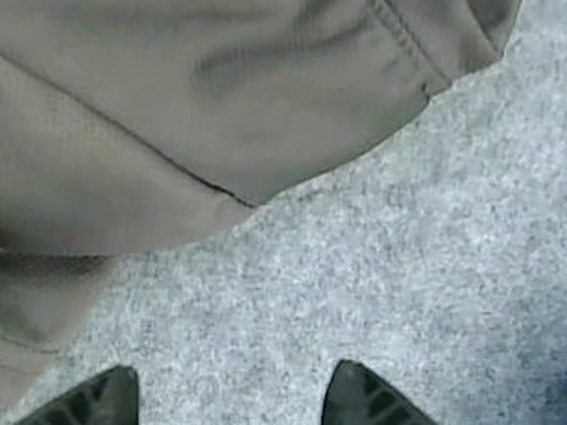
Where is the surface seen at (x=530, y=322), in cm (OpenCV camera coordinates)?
(6.5, 2.9, 22.9)

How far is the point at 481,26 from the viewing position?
0.21m

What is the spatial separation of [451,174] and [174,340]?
0.280 ft

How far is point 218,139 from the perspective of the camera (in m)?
0.19

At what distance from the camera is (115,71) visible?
182 mm

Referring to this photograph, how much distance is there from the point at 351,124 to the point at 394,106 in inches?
0.44

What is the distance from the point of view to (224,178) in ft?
0.64

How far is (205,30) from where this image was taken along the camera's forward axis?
7.58 inches

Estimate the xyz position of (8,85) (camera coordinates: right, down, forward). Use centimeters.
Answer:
(-5.7, -2.6, 17.1)

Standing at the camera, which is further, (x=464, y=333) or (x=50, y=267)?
(x=464, y=333)

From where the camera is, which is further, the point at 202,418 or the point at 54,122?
the point at 202,418

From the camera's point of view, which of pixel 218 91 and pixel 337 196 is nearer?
pixel 218 91

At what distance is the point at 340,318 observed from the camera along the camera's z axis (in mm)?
222

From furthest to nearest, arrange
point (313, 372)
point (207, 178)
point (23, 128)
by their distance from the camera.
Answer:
point (313, 372) > point (207, 178) > point (23, 128)

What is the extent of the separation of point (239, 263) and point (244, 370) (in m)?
0.03

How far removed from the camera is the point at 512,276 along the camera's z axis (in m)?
0.23

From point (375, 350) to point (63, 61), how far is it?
4.29 inches

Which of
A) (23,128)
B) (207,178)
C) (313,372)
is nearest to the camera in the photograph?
(23,128)

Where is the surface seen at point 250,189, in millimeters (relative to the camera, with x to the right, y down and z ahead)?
(-8, -6, 201)

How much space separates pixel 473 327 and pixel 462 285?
1.2cm

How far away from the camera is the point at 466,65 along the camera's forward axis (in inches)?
8.07

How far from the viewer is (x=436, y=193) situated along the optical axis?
8.92 inches
